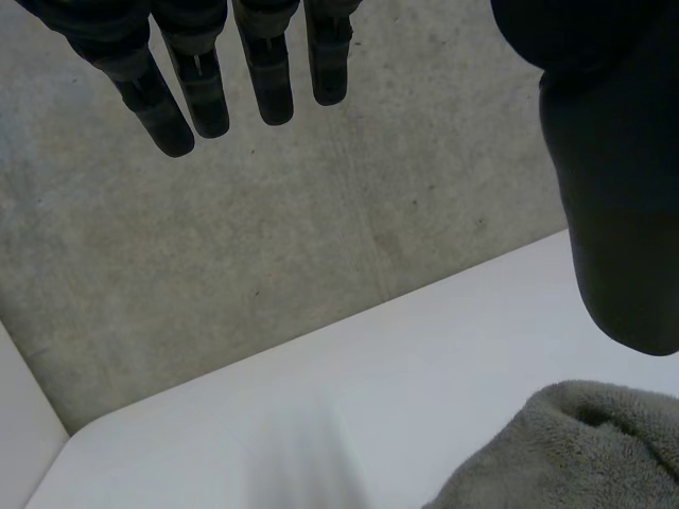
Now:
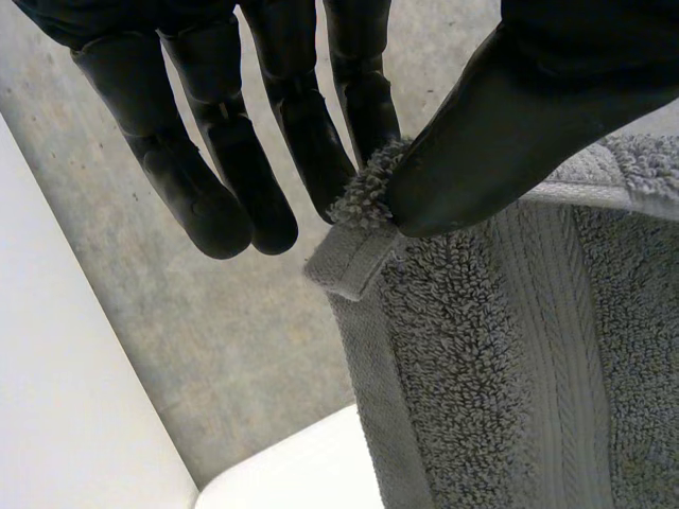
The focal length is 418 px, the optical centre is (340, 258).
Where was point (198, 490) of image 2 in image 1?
[68, 434]
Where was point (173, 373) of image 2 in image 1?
[44, 318]
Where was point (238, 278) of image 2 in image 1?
[123, 224]
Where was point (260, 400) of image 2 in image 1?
[142, 351]
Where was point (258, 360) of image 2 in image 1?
[142, 311]
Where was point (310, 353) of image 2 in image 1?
[199, 309]
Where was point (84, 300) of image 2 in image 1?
out of view
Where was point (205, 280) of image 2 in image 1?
[85, 222]
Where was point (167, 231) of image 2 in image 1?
[39, 162]
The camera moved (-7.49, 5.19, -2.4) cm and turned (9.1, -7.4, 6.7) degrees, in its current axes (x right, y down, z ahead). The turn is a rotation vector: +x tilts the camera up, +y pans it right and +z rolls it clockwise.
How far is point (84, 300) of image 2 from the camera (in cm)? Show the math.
Same point in image 1: out of view, so can't triangulate
Estimated depth: about 61.6 cm
